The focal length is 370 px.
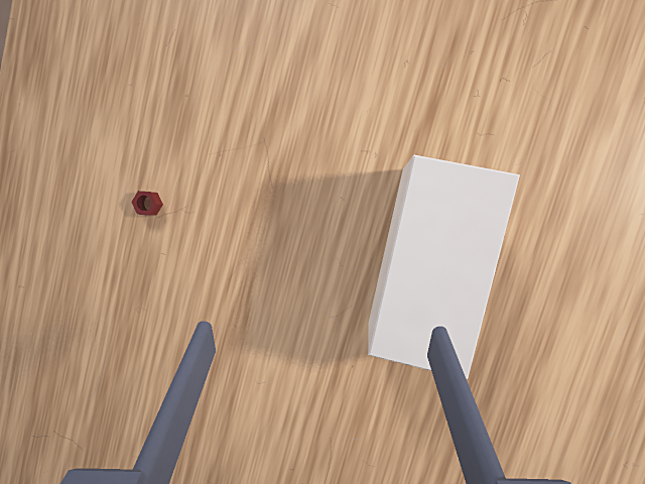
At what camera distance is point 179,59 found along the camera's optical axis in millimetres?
250

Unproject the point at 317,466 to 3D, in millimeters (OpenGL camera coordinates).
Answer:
(-3, -157, -259)

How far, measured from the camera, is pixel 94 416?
0.911 ft

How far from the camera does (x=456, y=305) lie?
0.18m

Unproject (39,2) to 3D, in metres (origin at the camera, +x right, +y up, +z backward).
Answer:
(-0.198, 0.167, -0.259)

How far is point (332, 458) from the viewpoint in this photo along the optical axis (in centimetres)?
25.7

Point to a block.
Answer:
(439, 259)

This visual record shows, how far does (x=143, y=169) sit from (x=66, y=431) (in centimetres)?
20.8

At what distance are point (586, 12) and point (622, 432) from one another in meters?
0.26

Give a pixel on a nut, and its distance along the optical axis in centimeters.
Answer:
(140, 203), 25.6 centimeters

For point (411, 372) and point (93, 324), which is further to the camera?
point (93, 324)

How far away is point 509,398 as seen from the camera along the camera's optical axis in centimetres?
23.9

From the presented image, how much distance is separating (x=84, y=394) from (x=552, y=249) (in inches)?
13.50

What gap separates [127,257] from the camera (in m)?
0.27

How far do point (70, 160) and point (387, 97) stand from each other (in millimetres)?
226

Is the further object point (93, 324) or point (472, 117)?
point (93, 324)

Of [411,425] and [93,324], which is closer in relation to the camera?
[411,425]

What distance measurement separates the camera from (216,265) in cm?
25.7

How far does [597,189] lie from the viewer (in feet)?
0.73
